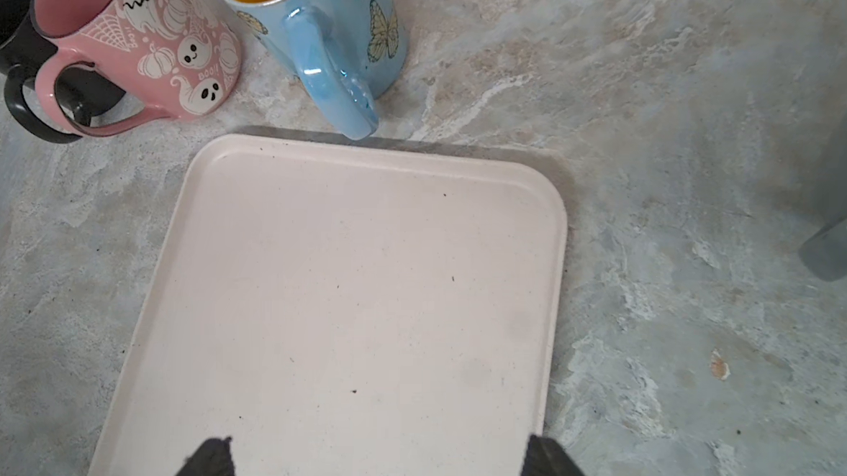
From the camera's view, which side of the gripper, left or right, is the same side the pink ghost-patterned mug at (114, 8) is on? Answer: left
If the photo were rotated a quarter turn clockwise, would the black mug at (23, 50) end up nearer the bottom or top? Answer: top
